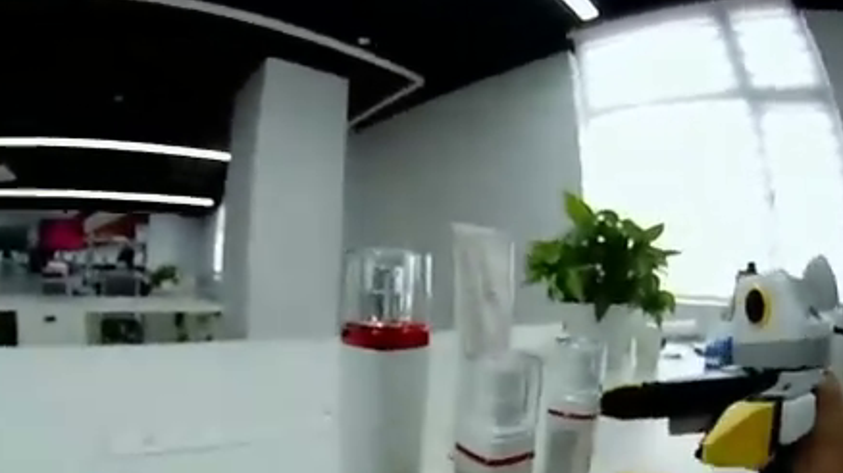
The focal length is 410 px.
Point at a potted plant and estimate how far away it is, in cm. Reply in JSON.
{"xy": [605, 266], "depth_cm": 76.4}
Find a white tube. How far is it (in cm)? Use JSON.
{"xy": [484, 287], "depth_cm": 25.4}
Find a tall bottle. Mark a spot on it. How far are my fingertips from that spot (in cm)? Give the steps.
Where the fingertips would meet: at (355, 456), depth ~ 12.4 cm
Tall bottle: at (385, 400), depth ~ 19.3 cm
Forward = object depth - fingertip depth = 19.3 - 12.4 = 6.9 cm
Right of the fingertips ~ 1.3 cm
Down from the fingertips ~ -0.1 cm
Distance = sqrt(forward**2 + right**2 + down**2) = sqrt(6.9**2 + 1.3**2 + (-0.1)**2) = 7.0 cm
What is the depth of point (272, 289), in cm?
274.2
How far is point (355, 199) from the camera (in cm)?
399.5
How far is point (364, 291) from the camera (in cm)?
20.4
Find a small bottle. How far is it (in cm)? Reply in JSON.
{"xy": [568, 441], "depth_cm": 19.5}
